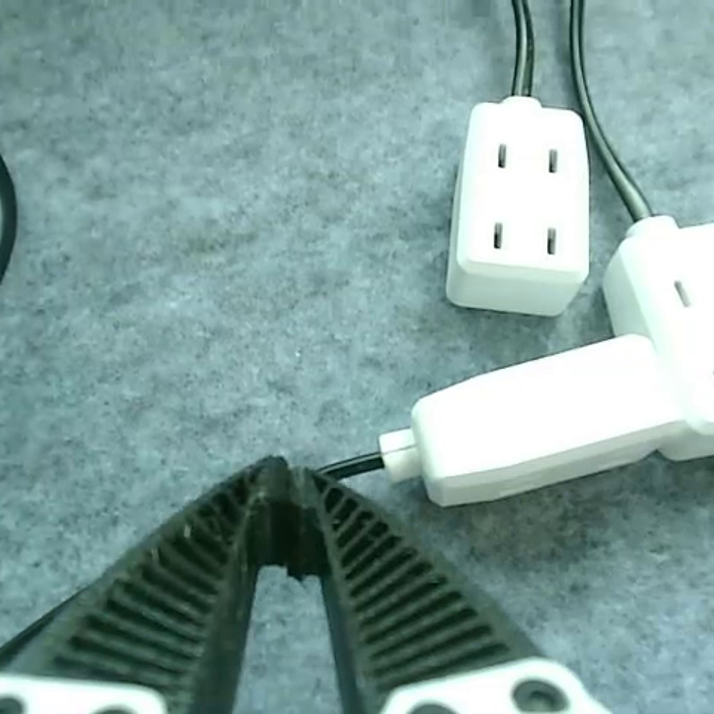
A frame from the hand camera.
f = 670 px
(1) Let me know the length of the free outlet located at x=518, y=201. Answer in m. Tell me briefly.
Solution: close to 0.05 m
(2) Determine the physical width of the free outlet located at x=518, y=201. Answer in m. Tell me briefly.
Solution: Probably around 0.03 m.
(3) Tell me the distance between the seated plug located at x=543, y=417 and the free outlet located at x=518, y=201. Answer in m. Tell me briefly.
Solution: 0.05 m
